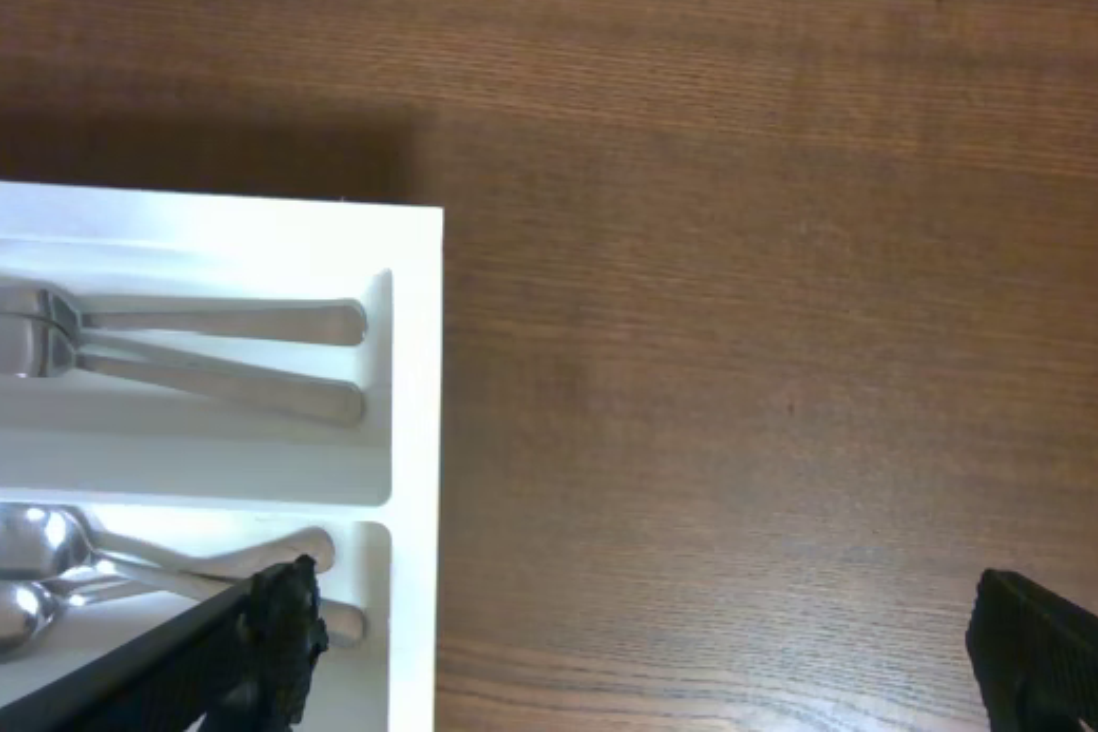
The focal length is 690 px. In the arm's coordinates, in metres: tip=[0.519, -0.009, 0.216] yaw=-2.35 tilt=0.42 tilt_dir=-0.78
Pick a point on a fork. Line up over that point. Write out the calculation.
Fork: at (22, 344)
Going straight down, the gripper lands at: (642, 423)
Error right in the picture ≈ -0.276 m
Error up in the picture ≈ 0.036 m
Picture right, in the arm's axes = (cos(yaw), sin(yaw)) = (cos(-2.35), sin(-2.35)) = (-0.703, -0.711)
Picture up, in the arm's axes = (-sin(yaw), cos(yaw)) = (0.711, -0.703)
Move = error right × picture right + error up × picture up = -0.276 × (-0.703, -0.711) + 0.036 × (0.711, -0.703) = (0.220, 0.171) m
New position = tip + move = (0.519, -0.009) + (0.220, 0.171) = (0.739, 0.162) m
Distance to move = √(0.220² + 0.171²) = 0.279 m
Lined up before moving (within 0.02 m)? 0.279 ≥ 0.02, so no
